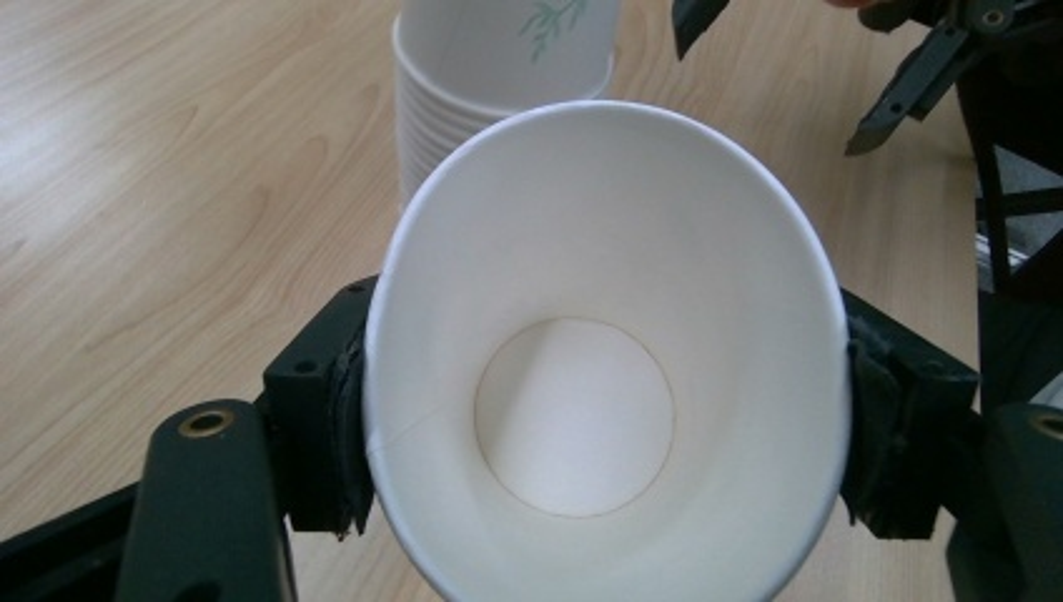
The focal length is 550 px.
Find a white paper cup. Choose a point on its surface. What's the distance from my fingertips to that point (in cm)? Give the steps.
Where the fingertips would meet: at (580, 311), depth ≈ 11.2 cm
White paper cup: at (607, 387), depth ≈ 13.4 cm
Forward = object depth - fingertip depth = 13.4 - 11.2 = 2.2 cm
Right of the fingertips ≈ 0.9 cm
Down from the fingertips ≈ 1.9 cm
Straight-line distance = √(forward² + right² + down²) = √(2.2² + 0.9² + 1.9²) = 3.0 cm
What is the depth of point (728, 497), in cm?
8.7
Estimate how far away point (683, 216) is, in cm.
9.3
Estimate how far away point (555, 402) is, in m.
0.132
